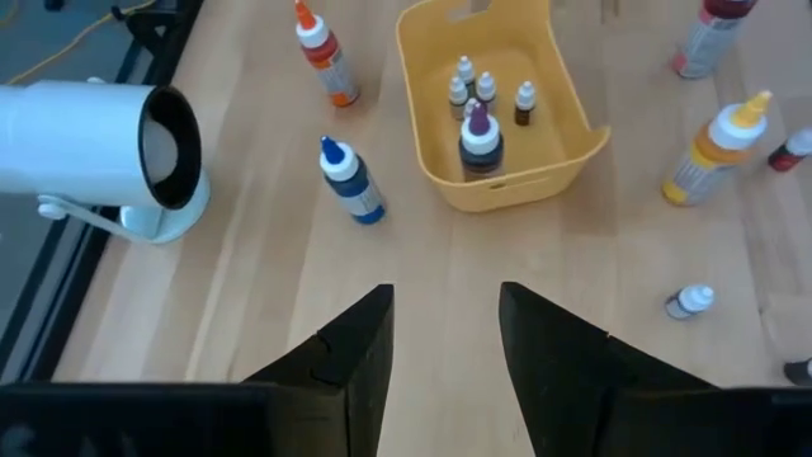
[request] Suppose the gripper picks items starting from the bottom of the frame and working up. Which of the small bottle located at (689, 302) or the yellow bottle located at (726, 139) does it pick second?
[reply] the yellow bottle
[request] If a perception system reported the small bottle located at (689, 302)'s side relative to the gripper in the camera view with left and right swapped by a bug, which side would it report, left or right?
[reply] left
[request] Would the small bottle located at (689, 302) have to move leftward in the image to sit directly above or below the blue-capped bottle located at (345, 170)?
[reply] yes
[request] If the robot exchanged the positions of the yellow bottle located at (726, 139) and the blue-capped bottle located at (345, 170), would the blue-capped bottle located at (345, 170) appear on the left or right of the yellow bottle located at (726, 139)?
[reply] right
